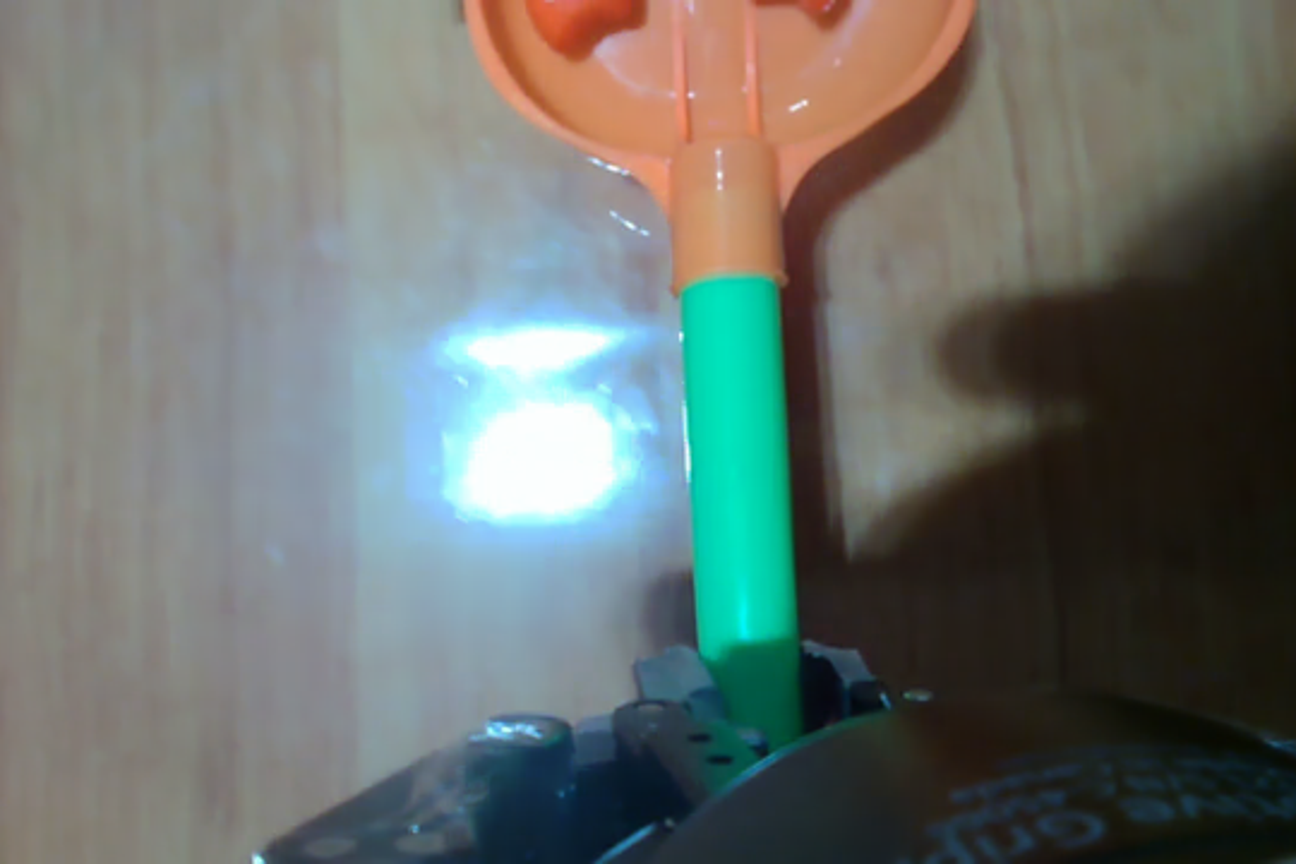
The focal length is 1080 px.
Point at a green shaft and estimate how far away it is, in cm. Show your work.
Pixel: (733, 351)
Opposite edges: (693, 514), (791, 509)
Span in the image = sqrt((791 - 693)^2 + (514 - 509)^2) = 98 px
Real span ≈ 1.6 cm
Distance = focal length * real span / span in the image = 1080 * 1.6 / 98 = 17.6 cm
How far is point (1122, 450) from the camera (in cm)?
26.8
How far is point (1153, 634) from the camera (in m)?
0.269
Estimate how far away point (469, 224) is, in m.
0.290
